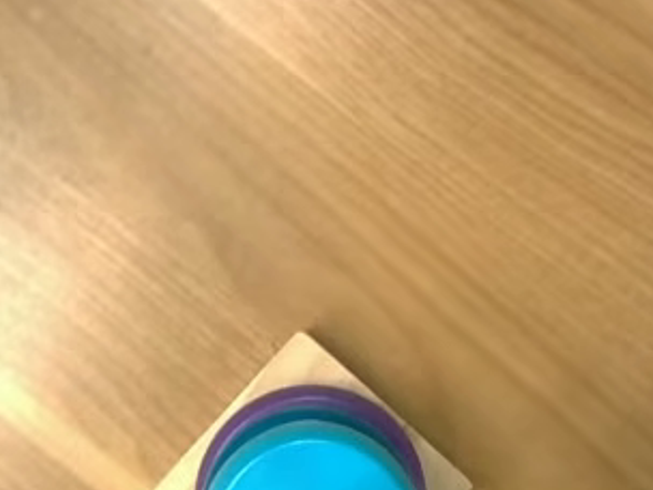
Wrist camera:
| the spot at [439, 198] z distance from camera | 32.0 centimetres. |
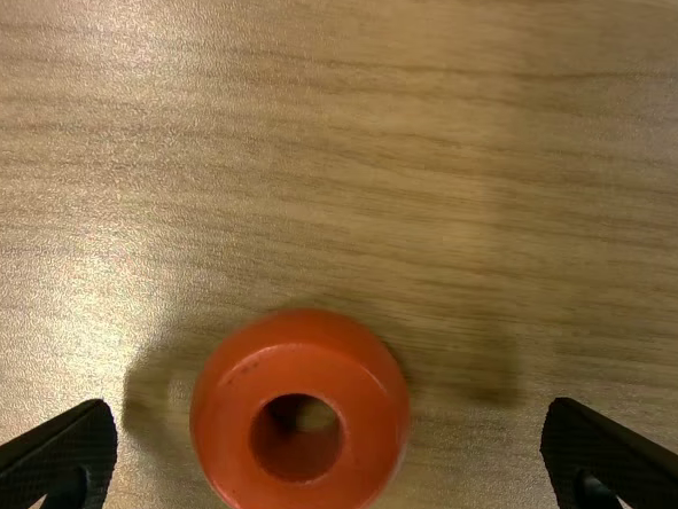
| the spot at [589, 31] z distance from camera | 9.4 centimetres. |
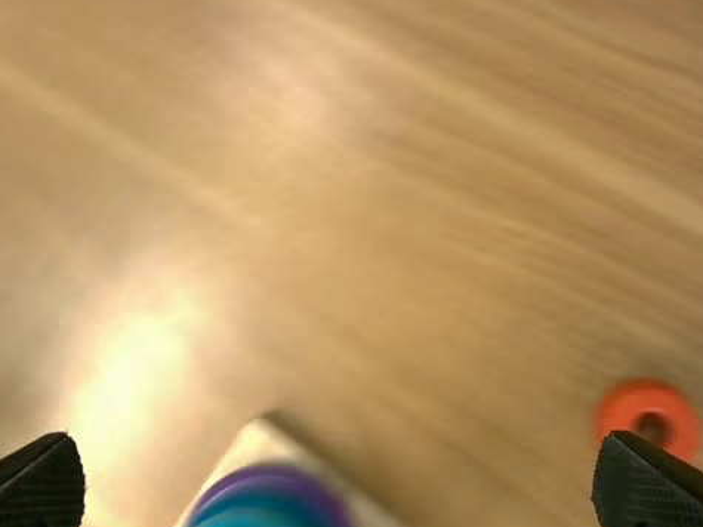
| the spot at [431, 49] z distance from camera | 29.5 centimetres. |
